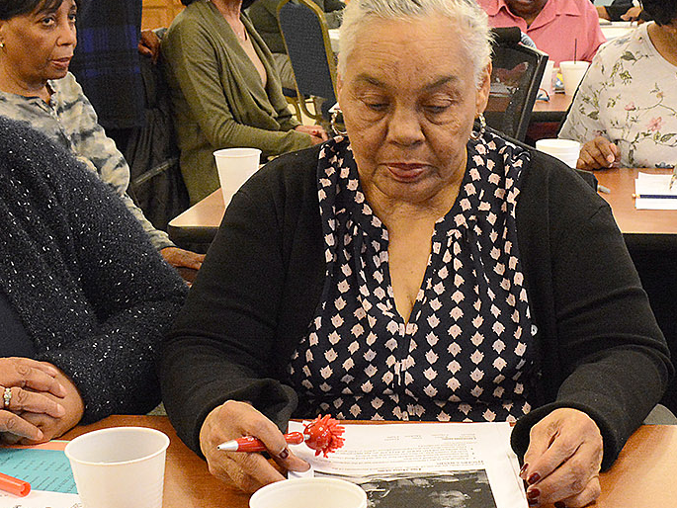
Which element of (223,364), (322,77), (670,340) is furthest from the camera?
(322,77)

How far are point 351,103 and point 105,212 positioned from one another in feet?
1.48

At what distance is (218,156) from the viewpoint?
2.68m

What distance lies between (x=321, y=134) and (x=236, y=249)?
2525mm

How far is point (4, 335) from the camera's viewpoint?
5.46 ft

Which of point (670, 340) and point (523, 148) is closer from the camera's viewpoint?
point (523, 148)

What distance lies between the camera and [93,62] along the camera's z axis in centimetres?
392

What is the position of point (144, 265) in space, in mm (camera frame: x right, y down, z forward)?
(-305, 18, 1816)

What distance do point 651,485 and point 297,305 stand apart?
0.61 m

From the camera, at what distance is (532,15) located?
197 inches

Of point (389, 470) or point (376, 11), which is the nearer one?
point (389, 470)

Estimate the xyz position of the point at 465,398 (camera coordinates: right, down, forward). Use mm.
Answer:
(185, 211, 1616)

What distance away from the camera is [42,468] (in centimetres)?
139

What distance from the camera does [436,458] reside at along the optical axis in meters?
1.35

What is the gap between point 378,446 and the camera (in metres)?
1.39

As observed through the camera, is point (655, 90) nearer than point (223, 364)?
No

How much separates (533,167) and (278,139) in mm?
2506

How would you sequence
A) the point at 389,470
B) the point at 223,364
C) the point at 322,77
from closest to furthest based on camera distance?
the point at 389,470 → the point at 223,364 → the point at 322,77

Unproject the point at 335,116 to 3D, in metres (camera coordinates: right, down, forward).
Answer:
(0.00, -0.26, 2.15)

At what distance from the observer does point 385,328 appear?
162cm

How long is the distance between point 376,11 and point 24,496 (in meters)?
0.80

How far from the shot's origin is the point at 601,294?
1.57 metres

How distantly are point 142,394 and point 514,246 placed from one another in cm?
59
